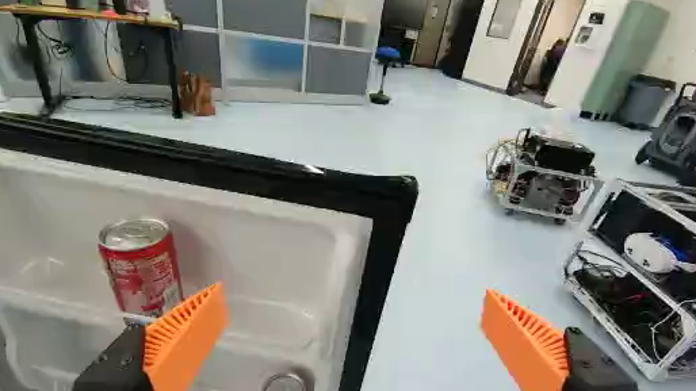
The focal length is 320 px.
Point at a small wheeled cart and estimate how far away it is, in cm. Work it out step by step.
Position in the image: (543, 175)
Endpoints: (531, 214), (549, 136)
Apparent size = √((549 - 531)² + (214 - 136)²) = 80 px
Physical size ≈ 47.7 cm
Distance = focal length · physical size / apparent size = 320 · 47.7 / 80 = 190.8 cm
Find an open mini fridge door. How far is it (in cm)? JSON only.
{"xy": [379, 278], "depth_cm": 32.5}
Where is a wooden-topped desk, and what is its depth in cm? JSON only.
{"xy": [90, 15], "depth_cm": 217.7}
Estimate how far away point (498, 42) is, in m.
7.044
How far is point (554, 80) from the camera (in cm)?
622.6
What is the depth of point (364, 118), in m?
3.570
